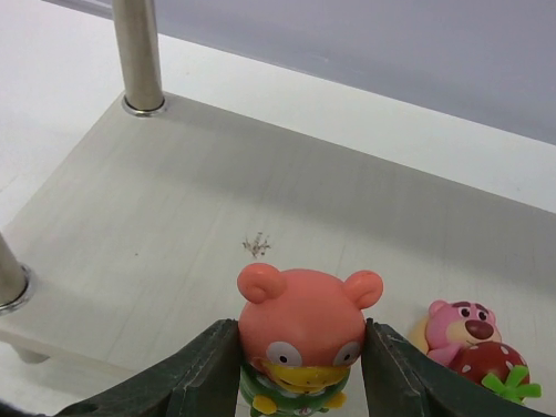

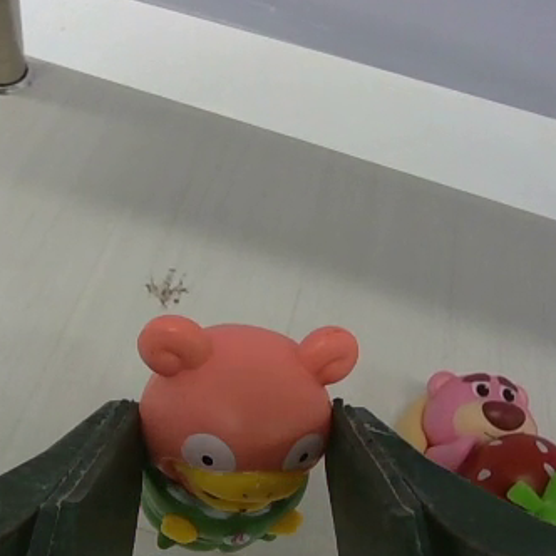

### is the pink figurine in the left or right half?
Right.

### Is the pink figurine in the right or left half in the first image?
Right.

